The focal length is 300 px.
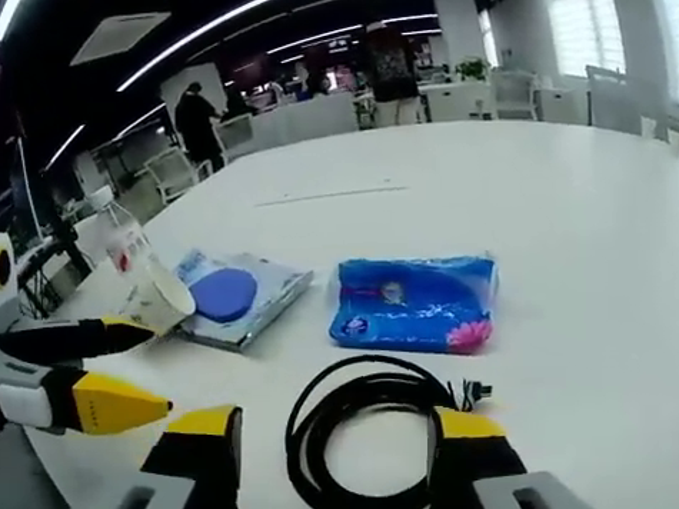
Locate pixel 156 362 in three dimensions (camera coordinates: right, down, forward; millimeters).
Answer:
(-195, 111, 262)

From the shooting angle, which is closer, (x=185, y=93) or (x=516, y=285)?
(x=516, y=285)

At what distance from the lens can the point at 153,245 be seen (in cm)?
58.0

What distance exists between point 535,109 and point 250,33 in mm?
4693

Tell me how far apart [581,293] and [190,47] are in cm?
579.6

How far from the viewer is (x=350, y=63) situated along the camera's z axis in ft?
9.564

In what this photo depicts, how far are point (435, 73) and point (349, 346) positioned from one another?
5329 millimetres

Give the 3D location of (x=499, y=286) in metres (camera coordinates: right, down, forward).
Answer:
(0.146, 0.027, 0.246)

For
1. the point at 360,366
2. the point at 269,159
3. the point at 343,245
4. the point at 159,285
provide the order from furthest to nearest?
the point at 269,159 → the point at 343,245 → the point at 159,285 → the point at 360,366

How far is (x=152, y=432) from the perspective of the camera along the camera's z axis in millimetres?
187

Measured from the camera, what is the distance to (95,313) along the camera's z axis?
0.393 metres

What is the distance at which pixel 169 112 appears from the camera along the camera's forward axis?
175.29 inches

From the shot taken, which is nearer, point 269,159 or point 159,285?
point 159,285

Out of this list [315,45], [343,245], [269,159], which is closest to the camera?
[343,245]

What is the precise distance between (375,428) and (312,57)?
364.5cm

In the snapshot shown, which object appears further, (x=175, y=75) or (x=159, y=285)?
(x=175, y=75)

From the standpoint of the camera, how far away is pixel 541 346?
18.2cm

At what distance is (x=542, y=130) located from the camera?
2.241ft

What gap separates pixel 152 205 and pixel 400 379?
4.830m

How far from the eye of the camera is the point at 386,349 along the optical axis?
0.221 meters

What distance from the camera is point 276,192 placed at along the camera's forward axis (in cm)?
61.9

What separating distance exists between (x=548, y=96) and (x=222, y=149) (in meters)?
3.381

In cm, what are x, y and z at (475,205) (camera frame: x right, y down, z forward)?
(18.6, -7.0, 38.1)
